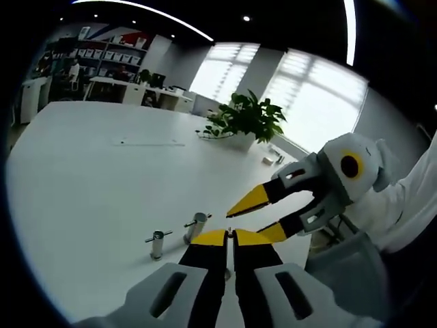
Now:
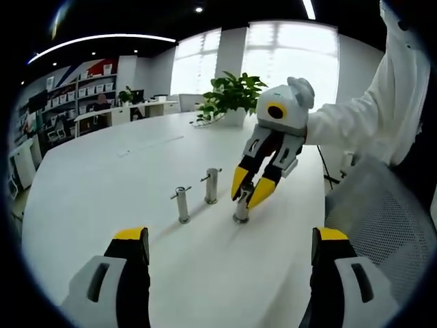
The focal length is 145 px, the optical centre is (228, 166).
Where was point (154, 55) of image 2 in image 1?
[188, 47]
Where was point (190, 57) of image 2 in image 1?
[220, 61]
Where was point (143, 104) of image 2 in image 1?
[159, 91]
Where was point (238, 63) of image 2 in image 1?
[263, 84]
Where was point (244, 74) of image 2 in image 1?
[267, 100]
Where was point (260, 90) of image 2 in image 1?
[277, 122]
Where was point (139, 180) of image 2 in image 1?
[121, 185]
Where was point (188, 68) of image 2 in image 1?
[215, 72]
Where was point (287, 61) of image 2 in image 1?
[310, 98]
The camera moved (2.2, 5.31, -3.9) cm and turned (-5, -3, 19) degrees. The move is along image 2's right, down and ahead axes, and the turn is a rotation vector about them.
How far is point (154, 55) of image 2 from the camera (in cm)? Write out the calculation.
In image 1: (188, 47)
Lens distortion: too large to triangulate
Depth ~ 371.1 cm
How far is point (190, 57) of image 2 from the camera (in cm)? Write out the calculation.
In image 1: (220, 61)
Lens distortion: too large to triangulate
Depth ~ 300.7 cm
